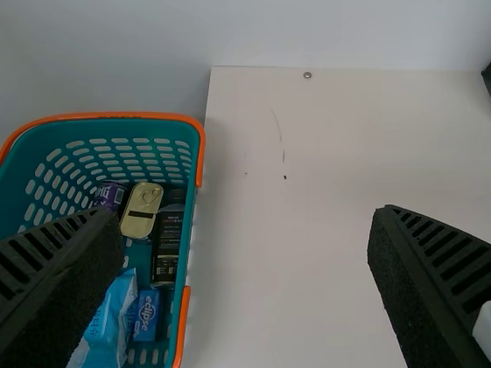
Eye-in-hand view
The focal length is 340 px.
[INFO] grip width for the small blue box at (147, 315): 3.5 cm
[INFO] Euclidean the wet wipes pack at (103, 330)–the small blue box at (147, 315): 6.2 cm
